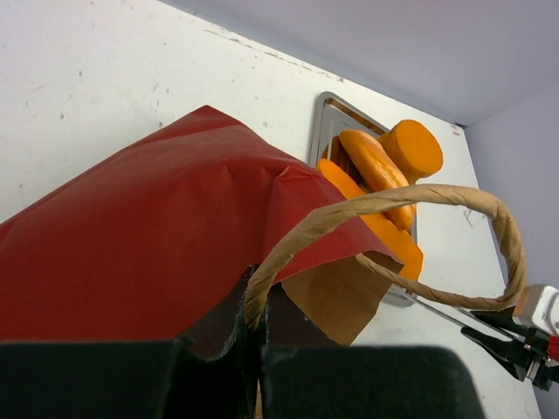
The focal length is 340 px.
Is the surface at (x=456, y=335) at a shallower depth than the surface at (x=406, y=242)? (yes/no)
No.
please estimate depth for the surface at (x=203, y=37)
Use centimeters. Reply in plain English.
Maybe 51.2 cm.
Looking at this photo, is the surface at (x=442, y=278) farther from the camera than the surface at (x=245, y=70)? (yes/no)
Yes.
